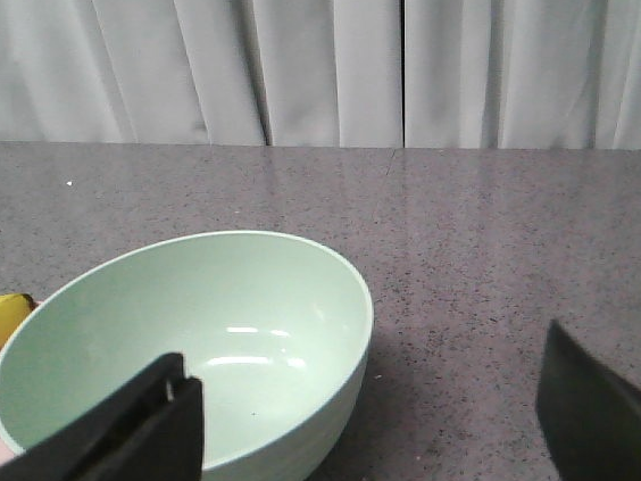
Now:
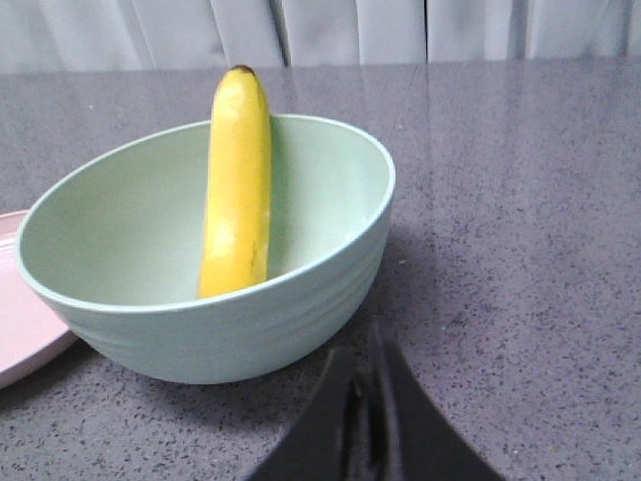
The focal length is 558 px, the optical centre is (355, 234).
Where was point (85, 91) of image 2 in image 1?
[65, 165]
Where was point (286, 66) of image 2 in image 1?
[268, 146]
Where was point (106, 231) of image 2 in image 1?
[80, 352]
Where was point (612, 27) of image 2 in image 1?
[579, 124]
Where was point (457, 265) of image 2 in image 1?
[432, 382]
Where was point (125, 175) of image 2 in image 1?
[103, 293]
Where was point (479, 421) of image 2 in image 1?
out of view
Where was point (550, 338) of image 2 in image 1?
[523, 472]
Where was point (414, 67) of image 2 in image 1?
[391, 152]
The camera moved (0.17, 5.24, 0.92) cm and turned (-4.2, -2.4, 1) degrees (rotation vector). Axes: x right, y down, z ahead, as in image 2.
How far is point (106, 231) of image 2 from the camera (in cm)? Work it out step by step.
Same point in image 1: (80, 352)
Lens distortion: small
With the camera's turn undone = (80, 352) rotated by (4.2, 2.4, -1) degrees = (113, 312)
Disparity in y = 312 - 231 = 81 px
Pixels from centre = 312 - 234 = 78 px
Depth = (focal length × move down - pixels from centre × move ahead) / disparity = (558 × 5.24 - 78 × 0.92) / 81 = (2923.92 - 71.76) / 81 = 2852.16 / 81 = 35.2 cm
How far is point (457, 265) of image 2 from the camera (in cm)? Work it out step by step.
Same point in image 1: (432, 382)
Lens distortion: small
With the camera's turn undone = (432, 382) rotated by (4.2, 2.4, -1) degrees = (457, 338)
Disparity in y = 338 - 265 = 73 px
Pixels from centre = 338 - 234 = 104 px
Depth = (focal length × move down - pixels from centre × move ahead) / disparity = (558 × 5.24 - 104 × 0.92) / 73 = (2923.92 - 95.68) / 73 = 2828.24 / 73 = 38.7 cm
